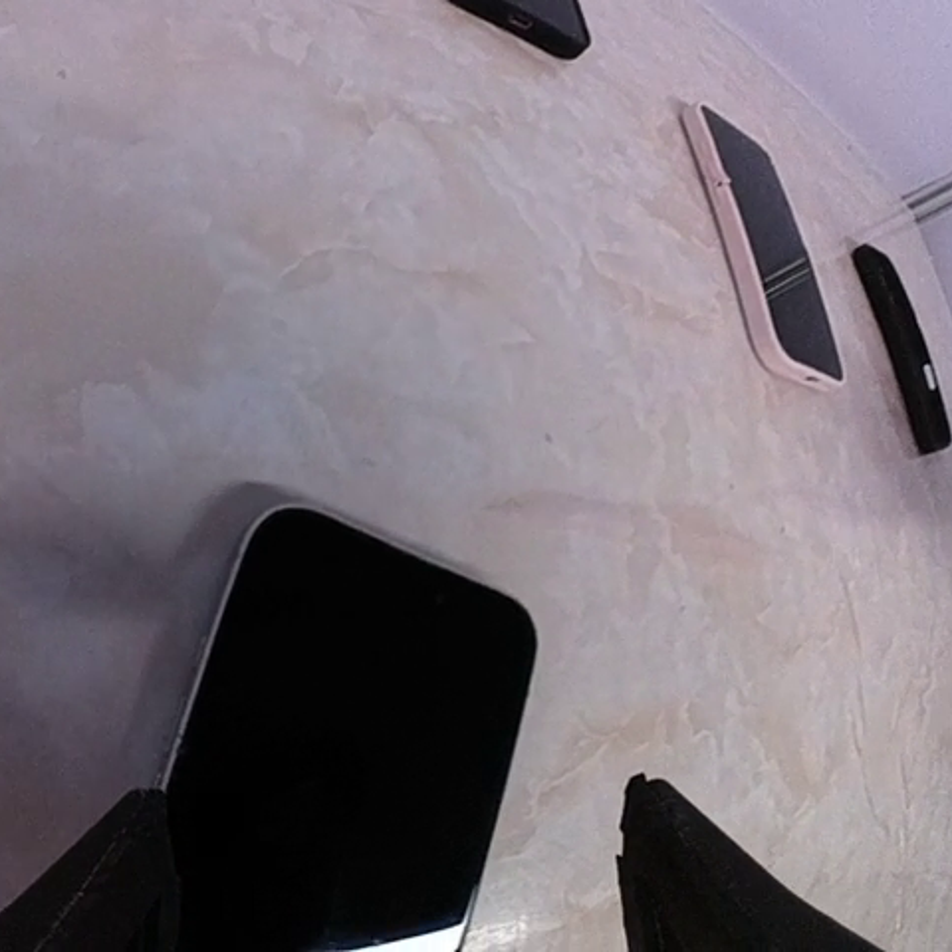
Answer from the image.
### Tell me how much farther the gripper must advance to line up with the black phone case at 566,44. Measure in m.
0.239 m forward.

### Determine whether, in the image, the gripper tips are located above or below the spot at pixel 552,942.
In the image, the gripper tips are above the spot at pixel 552,942.

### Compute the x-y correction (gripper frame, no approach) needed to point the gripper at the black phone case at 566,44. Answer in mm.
Move the gripper 74 mm to the right and 140 mm up.

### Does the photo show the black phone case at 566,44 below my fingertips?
No.

